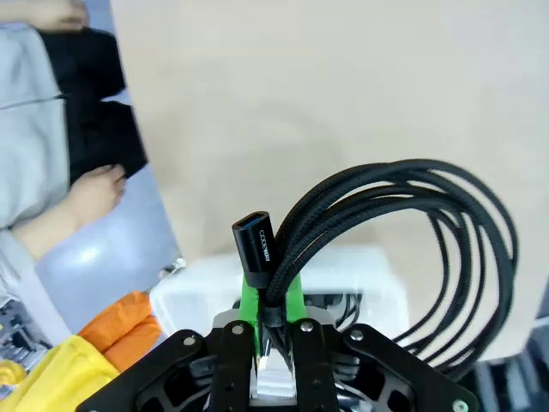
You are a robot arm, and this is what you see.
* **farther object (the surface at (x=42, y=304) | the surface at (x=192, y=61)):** the surface at (x=42, y=304)
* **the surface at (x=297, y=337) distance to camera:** 99 millimeters
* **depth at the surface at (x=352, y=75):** 317 millimeters
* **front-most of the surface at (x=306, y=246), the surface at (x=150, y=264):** the surface at (x=306, y=246)
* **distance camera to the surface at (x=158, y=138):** 415 millimeters
